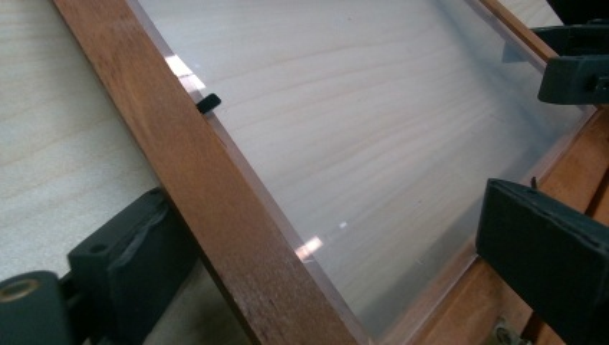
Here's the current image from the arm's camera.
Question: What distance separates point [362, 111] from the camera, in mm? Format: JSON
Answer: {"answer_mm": 161}

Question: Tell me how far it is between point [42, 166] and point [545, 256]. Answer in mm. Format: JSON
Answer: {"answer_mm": 135}

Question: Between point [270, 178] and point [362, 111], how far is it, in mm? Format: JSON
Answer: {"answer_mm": 67}

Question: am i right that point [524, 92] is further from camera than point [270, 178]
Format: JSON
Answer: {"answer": true}

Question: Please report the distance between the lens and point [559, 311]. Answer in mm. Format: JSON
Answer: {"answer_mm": 68}

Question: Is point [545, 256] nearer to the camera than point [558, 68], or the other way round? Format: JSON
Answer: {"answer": "point [545, 256]"}

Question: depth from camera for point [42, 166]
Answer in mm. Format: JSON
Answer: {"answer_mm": 90}

